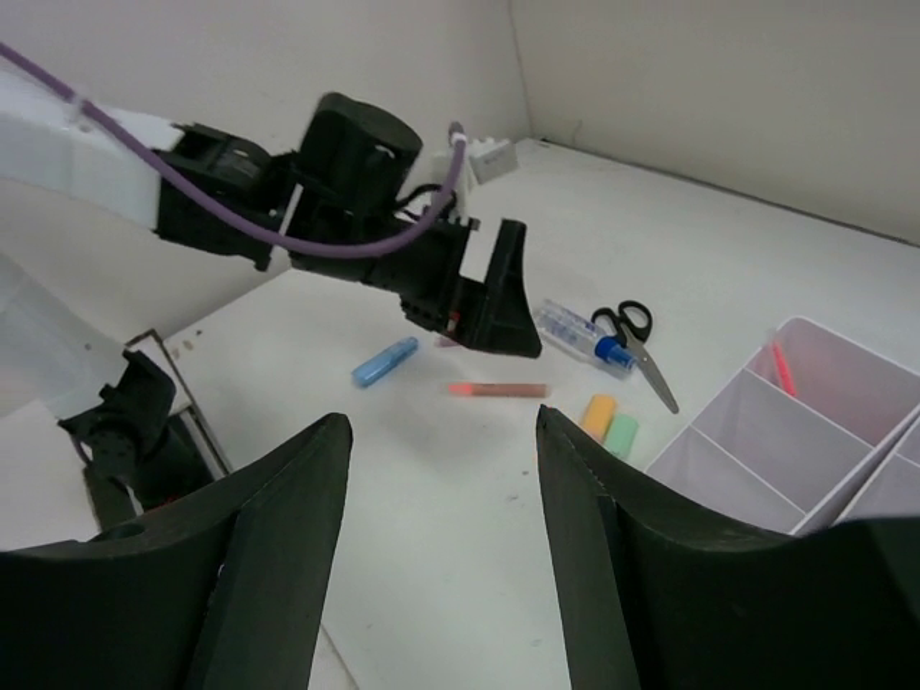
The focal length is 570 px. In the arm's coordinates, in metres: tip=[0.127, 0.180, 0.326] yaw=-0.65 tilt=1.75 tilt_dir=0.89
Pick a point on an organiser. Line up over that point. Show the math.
Organiser: at (778, 460)
Where the gripper would land: below the image
Gap right in the image ≈ 0.183 m
Gap up in the image ≈ 0.159 m
Image right, in the arm's axes = (cos(yaw), sin(yaw)) = (cos(-0.65), sin(-0.65)) = (0.796, -0.605)
Image up, in the arm's axes = (-sin(yaw), cos(yaw)) = (0.605, 0.796)
Move = gap right * image right + gap up * image up = 0.183 * (0.796, -0.605) + 0.159 * (0.605, 0.796) = (0.242, 0.016) m
New position = tip + move = (0.127, 0.180) + (0.242, 0.016) = (0.369, 0.196) m
Length of the move = sqrt(0.242^2 + 0.016^2) = 0.243 m
Lined up before moving (within 0.02 m)? 0.243 >= 0.02, so no
